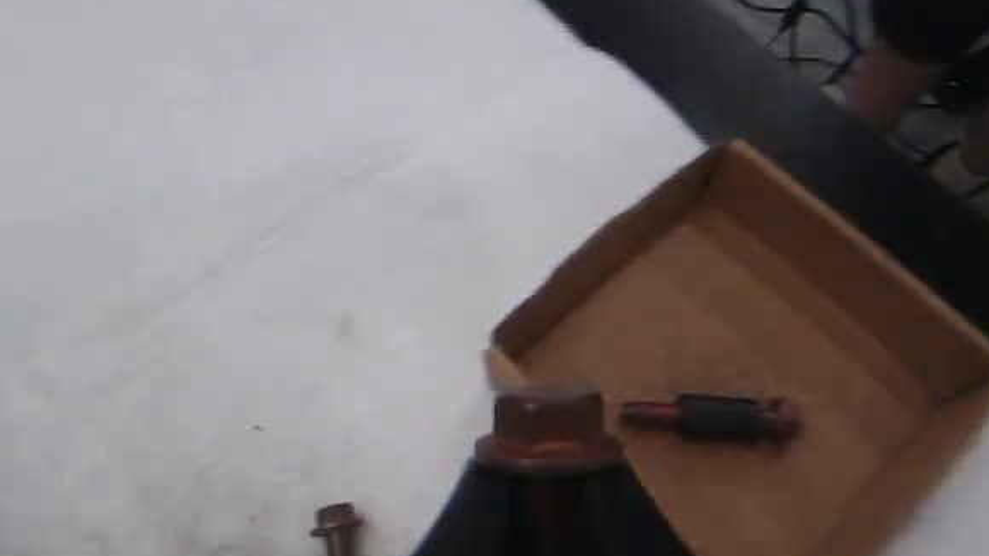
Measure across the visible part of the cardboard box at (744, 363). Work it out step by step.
Actual size: about 16.3 cm
Edge pixels: (597, 234), (911, 510)
Size in the image = sqrt((911 - 597)^2 + (510 - 234)^2) = 418 px
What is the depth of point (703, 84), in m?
0.444
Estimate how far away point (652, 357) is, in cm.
37.4
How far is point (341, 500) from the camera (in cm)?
33.8
